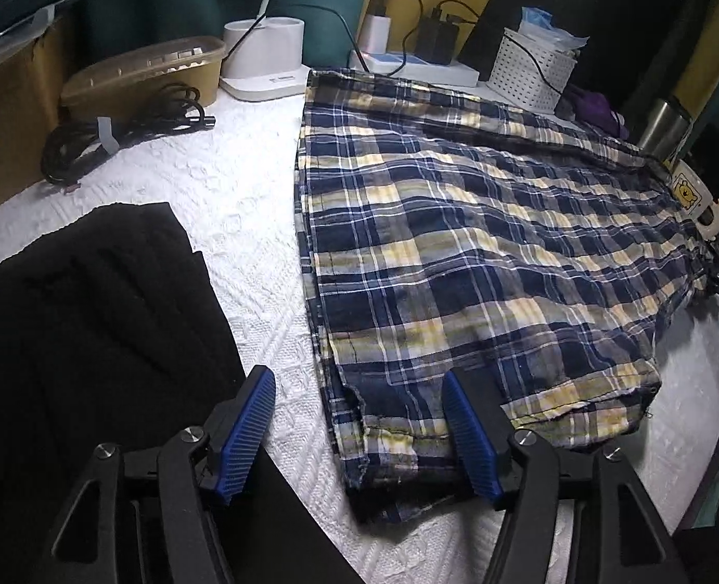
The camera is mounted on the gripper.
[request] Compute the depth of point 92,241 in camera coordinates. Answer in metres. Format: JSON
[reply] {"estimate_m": 0.115}
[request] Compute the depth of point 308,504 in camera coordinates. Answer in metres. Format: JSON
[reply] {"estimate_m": 0.100}
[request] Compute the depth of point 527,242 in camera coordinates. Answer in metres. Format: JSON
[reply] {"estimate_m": 0.173}
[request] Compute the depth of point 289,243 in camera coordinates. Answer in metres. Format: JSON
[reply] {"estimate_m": 0.164}
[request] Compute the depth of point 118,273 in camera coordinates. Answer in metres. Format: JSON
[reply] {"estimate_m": 0.113}
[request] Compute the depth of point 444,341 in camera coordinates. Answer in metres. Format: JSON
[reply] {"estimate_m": 0.132}
